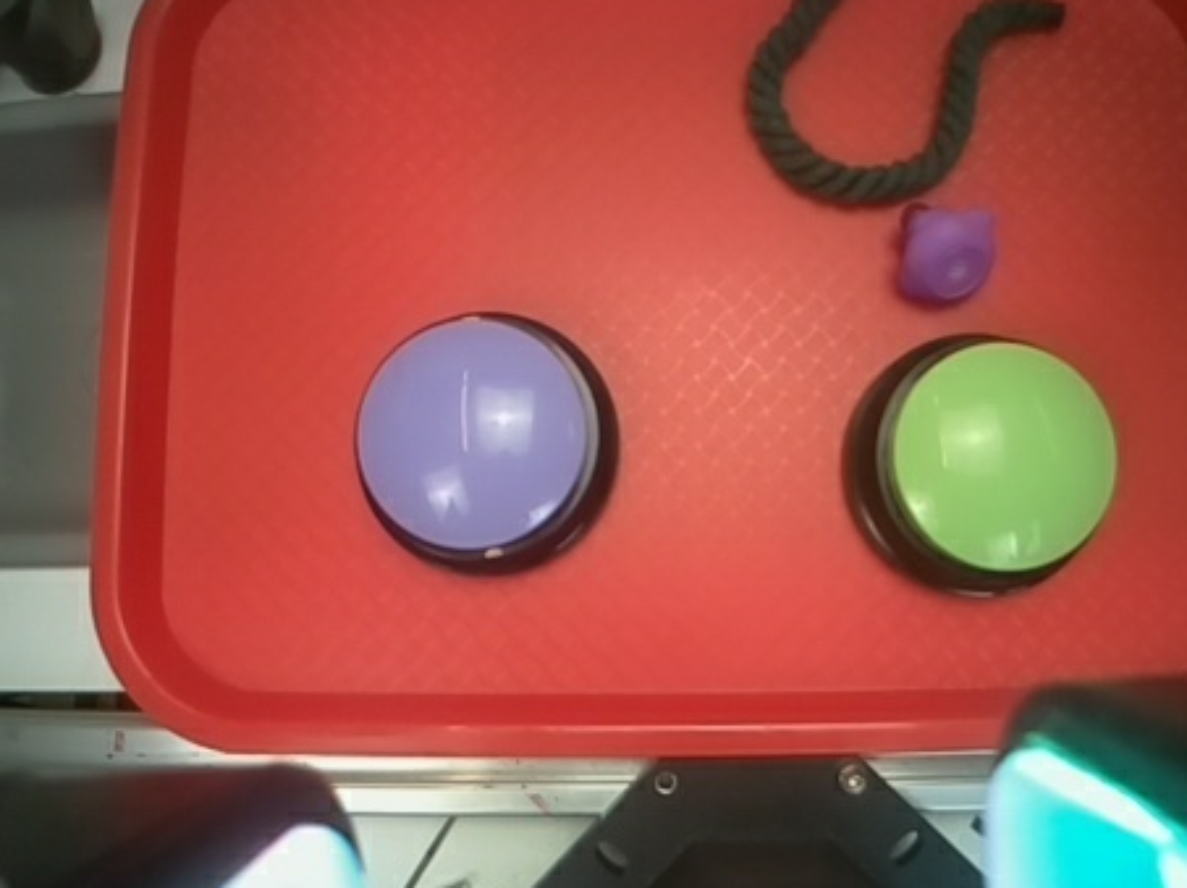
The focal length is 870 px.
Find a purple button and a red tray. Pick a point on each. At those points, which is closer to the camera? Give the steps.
Purple button: at (480, 436), depth ≈ 26.8 cm
Red tray: at (674, 106), depth ≈ 30.7 cm
Comparison: 26.8 < 30.7
Closer to the camera: purple button
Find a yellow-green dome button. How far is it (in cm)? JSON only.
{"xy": [997, 459], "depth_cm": 26.5}
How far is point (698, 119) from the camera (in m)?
0.307
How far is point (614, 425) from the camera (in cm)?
28.9
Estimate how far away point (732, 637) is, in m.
0.293
